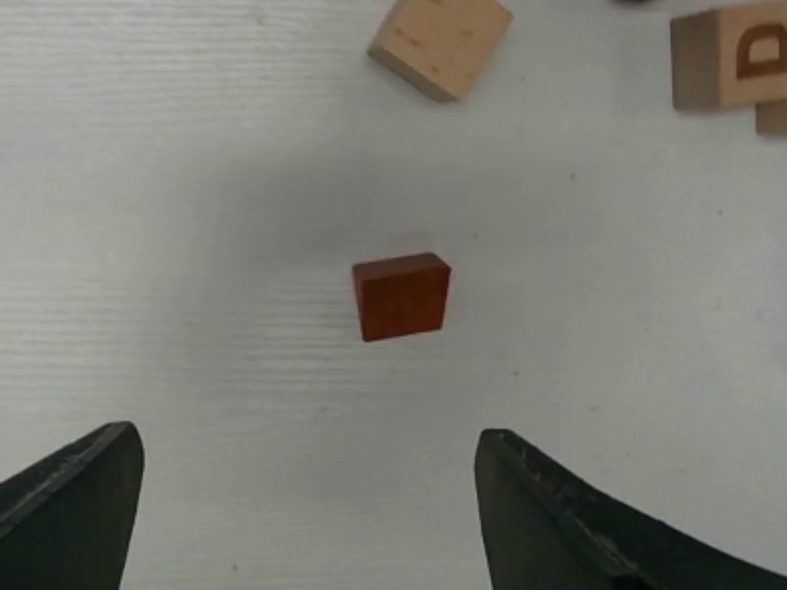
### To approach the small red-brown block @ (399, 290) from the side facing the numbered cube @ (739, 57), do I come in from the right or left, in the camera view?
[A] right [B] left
[A]

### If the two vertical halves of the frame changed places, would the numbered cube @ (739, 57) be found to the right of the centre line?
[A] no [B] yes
[A]

